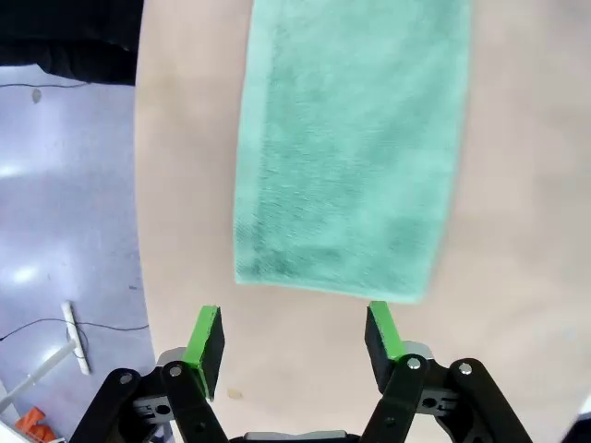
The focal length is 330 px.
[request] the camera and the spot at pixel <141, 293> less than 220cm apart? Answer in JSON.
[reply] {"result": true}
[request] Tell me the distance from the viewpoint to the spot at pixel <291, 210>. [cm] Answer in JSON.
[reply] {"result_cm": 28.3}
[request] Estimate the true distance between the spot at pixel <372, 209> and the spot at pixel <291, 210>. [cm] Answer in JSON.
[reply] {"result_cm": 6.8}
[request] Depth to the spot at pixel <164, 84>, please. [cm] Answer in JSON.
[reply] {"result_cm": 27.0}
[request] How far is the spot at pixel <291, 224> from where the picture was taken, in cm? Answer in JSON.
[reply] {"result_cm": 28.6}
